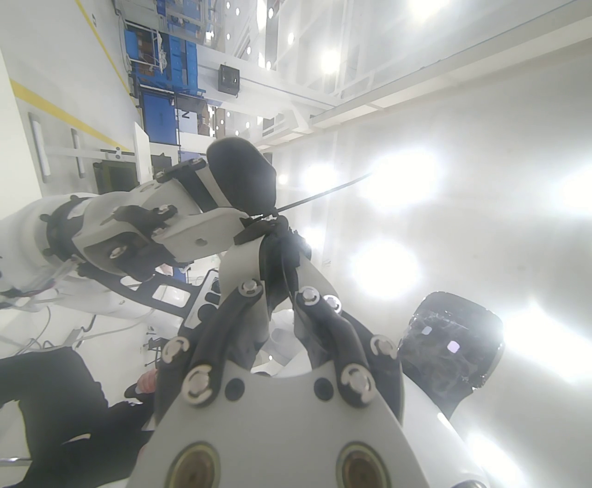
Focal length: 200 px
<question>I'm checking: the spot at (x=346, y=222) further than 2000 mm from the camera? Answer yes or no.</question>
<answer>yes</answer>
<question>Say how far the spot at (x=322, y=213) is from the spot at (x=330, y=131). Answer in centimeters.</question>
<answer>approx. 146.8 cm</answer>
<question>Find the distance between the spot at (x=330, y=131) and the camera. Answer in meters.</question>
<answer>approx. 3.669 m</answer>
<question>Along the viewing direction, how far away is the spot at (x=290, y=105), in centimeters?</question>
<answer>approx. 356.1 cm</answer>
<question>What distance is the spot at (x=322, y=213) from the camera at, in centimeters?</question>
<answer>approx. 418.3 cm</answer>
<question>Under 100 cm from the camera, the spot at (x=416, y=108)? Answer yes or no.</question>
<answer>no</answer>
